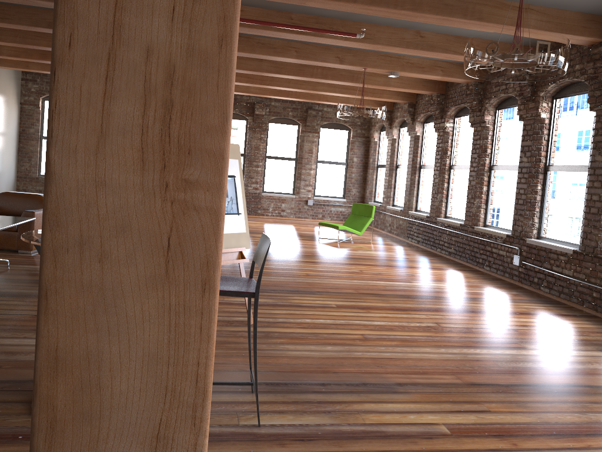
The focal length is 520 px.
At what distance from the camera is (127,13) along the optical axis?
2.75ft

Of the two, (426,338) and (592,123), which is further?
(592,123)

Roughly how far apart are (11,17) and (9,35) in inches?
61.5

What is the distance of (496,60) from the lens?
3.98 meters

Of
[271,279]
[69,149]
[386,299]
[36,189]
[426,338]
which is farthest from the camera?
[36,189]

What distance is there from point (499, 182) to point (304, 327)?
17.2 ft

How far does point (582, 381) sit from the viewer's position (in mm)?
3836

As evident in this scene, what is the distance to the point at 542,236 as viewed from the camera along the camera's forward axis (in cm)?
732

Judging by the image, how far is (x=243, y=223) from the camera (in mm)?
4628

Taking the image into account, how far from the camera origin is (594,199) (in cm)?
618

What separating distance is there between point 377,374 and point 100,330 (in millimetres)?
3058

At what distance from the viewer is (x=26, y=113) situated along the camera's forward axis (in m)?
13.4

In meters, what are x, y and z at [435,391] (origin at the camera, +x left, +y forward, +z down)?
(-0.89, 3.42, 1.24)

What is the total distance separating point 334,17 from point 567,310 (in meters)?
4.60

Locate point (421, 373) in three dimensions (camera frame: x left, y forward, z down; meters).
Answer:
(-0.86, 3.72, 1.22)

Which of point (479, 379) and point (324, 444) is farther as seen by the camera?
point (479, 379)

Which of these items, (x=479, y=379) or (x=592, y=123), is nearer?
(x=479, y=379)

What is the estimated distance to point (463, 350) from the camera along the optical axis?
4318 millimetres

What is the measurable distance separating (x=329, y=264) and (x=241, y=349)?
410cm

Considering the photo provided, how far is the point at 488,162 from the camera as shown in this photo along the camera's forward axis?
878cm

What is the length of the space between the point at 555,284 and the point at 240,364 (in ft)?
16.0

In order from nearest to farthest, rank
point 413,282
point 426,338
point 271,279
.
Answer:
point 426,338 < point 271,279 < point 413,282

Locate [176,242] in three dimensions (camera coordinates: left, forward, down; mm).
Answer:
(210, 879, 69)
